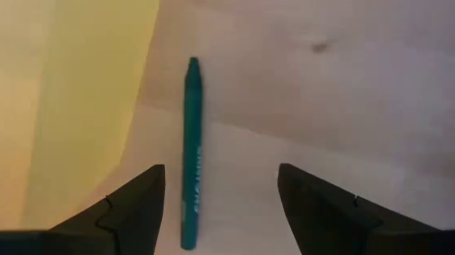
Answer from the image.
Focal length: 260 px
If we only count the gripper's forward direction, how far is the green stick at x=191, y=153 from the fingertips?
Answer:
About 12 millimetres along the axis.
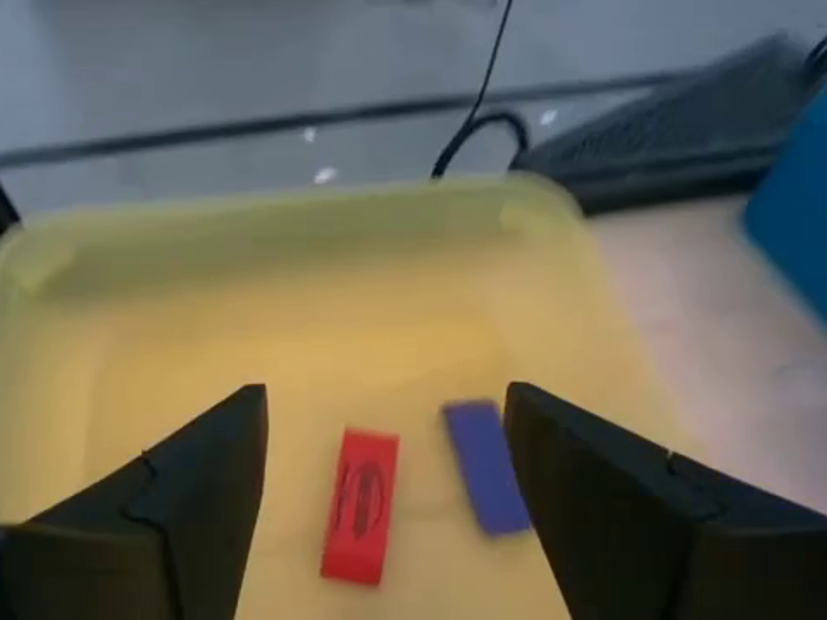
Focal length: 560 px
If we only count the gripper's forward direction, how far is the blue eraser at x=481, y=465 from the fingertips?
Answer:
About 75 millimetres along the axis.
